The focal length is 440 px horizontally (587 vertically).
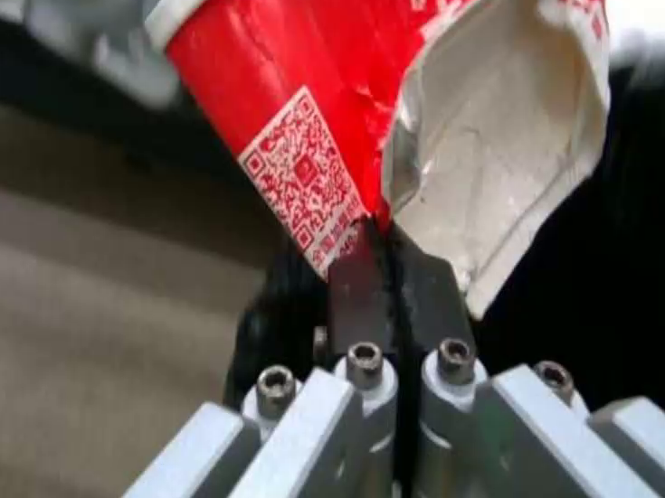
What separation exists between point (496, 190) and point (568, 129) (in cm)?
2.6

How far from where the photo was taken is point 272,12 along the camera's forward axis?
4.54 inches

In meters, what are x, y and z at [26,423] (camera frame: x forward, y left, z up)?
(0.542, 0.373, -0.160)

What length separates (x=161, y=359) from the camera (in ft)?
2.211

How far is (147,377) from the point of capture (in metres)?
0.642

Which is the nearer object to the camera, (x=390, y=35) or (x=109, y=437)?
(x=390, y=35)

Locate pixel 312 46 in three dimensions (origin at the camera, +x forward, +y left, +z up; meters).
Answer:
(0.121, 0.005, 0.042)

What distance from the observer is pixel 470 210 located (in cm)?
13.2

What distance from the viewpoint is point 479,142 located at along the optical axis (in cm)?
13.1

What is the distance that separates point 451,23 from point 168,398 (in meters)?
0.611

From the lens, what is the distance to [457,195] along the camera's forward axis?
0.132 metres

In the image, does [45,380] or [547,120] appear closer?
[547,120]

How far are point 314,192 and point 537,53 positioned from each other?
0.239 ft

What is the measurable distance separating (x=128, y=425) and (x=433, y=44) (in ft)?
1.923

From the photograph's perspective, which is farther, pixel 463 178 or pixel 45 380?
pixel 45 380

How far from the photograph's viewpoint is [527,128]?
0.436 feet

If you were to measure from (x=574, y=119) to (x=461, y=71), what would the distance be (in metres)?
0.039

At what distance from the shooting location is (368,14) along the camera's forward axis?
0.124 meters

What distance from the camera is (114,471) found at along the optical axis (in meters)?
0.527

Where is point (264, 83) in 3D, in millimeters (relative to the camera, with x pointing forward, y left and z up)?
(116, 18, 33)
